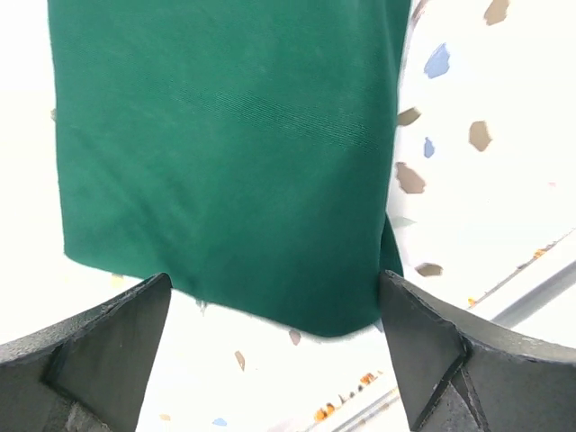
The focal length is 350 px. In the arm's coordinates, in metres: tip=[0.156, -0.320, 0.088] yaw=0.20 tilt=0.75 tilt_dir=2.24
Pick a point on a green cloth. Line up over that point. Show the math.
Green cloth: at (225, 128)
Going straight down, the gripper lands at: (325, 238)
Gap right in the picture ≈ -0.031 m
Gap up in the picture ≈ 0.062 m
Picture right, in the arm's axes = (cos(yaw), sin(yaw)) = (cos(0.20), sin(0.20)) = (0.980, 0.199)
Picture up, in the arm's axes = (-sin(yaw), cos(yaw)) = (-0.199, 0.980)
Move = gap right × picture right + gap up × picture up = -0.031 × (0.980, 0.199) + 0.062 × (-0.199, 0.980) = (-0.043, 0.055) m
Goal = tip + move = (0.156, -0.320) + (-0.043, 0.055) = (0.113, -0.265) m
Length of the move = √((-0.043)² + 0.055²) = 0.070 m
Lined up before the move (within 0.02 m)? 0.070 ≥ 0.02, so no
